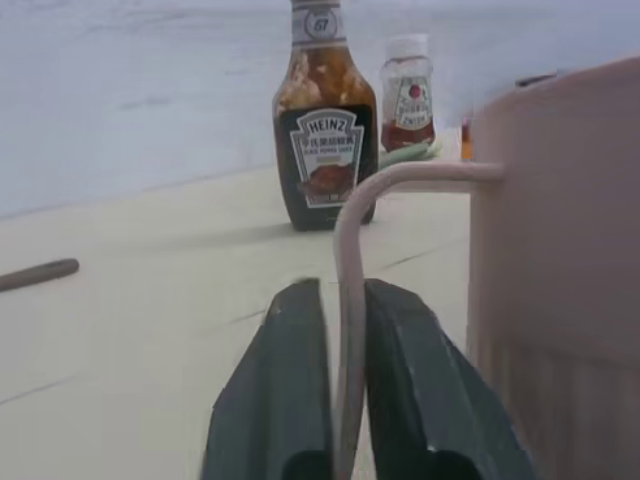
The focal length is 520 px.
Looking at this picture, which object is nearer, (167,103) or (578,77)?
(578,77)

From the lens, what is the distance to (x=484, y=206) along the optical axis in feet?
0.341

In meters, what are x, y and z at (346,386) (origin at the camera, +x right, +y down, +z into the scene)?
(0.005, 0.027, 0.091)

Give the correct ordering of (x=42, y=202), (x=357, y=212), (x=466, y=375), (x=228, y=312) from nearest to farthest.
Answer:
1. (x=466, y=375)
2. (x=357, y=212)
3. (x=228, y=312)
4. (x=42, y=202)

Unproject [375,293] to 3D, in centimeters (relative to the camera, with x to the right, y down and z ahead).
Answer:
(1.0, 1.0, 9.2)

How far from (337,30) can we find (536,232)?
1.113 ft

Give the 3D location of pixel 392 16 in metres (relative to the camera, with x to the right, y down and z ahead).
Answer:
(0.111, -0.346, 0.809)

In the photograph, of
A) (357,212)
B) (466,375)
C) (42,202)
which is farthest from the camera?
(42,202)

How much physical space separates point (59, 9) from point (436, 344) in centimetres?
63.6

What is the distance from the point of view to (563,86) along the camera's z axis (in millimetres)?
90

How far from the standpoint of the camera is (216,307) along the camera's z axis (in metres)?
0.293

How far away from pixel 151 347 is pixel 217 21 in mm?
538

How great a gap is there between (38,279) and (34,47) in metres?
0.336

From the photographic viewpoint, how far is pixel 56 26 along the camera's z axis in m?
0.566

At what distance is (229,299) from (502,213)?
0.224 metres

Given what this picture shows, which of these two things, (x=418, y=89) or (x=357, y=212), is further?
(x=418, y=89)

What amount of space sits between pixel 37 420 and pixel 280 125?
280 mm

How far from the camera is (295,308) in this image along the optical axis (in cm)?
8.0

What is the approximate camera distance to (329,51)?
0.396 m

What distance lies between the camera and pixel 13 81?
552mm

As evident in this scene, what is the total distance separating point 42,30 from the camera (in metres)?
0.559

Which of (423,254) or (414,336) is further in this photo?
(423,254)

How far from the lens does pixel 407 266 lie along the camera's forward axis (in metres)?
0.337
